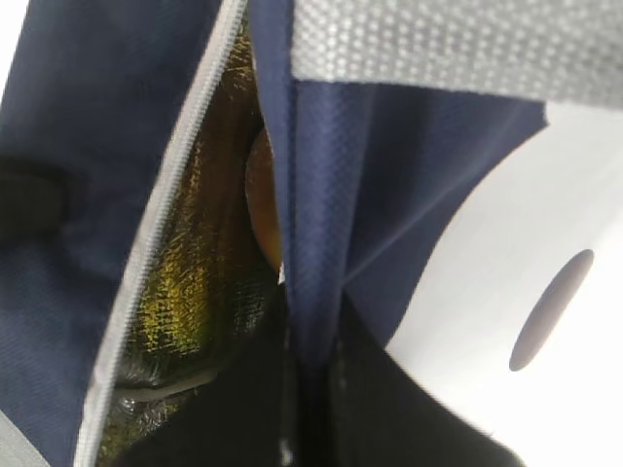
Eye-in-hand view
(1) The spot at [217, 407] is how far from the camera?
Solution: Approx. 69 millimetres.
(2) Distance from the spot at [273, 378] to the spot at [472, 442]?
Solution: Approx. 31 millimetres.
(3) The spot at [273, 378] closer than 100 millimetres to the lens? (yes/no)
Solution: Yes.
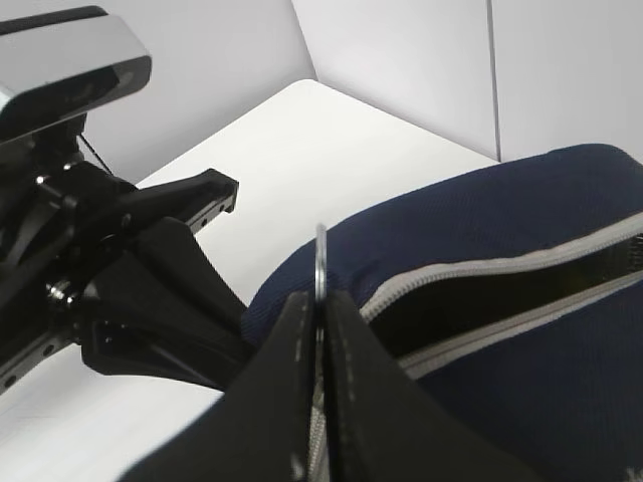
(4) The spot at [575, 85] is how far from the camera?
Solution: Approx. 426 millimetres.
(5) Distance from the spot at [575, 85] to the spot at [508, 75]?
Solution: Approx. 73 millimetres.
(6) The spot at [27, 464] closer than 600 millimetres to the lens? (yes/no)
Solution: Yes.
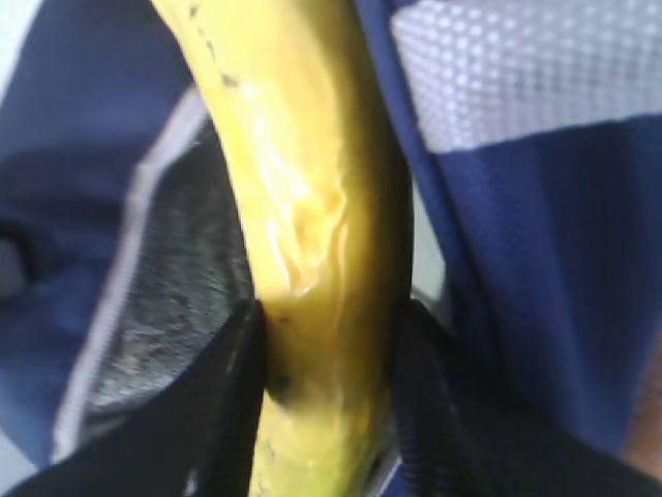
(7) The banana at [316, 198] is how far from the camera?
Solution: Approx. 89 millimetres.
(8) Distance from the spot at [221, 469] to the banana at [316, 198]?
Solution: Approx. 44 millimetres.
(9) The spot at [277, 247] closer than 42 millimetres to the lens? (yes/no)
Solution: No.
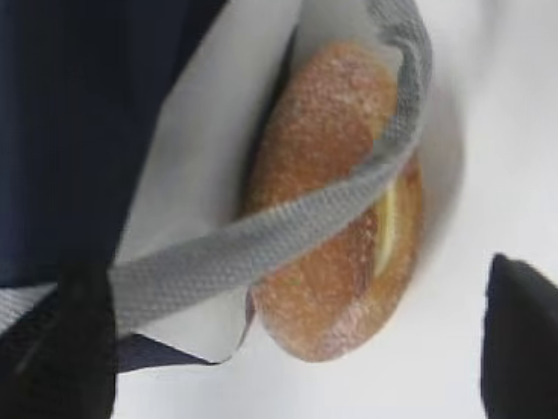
(10) The spot at [519, 290] is how far from the camera?
Solution: Approx. 105 millimetres.
(11) Distance from the spot at [519, 290] to the bread at [319, 283]?
Solution: Approx. 142 millimetres.
(12) The spot at [428, 318] closer than 400 millimetres to the lens? (yes/no)
Solution: Yes.
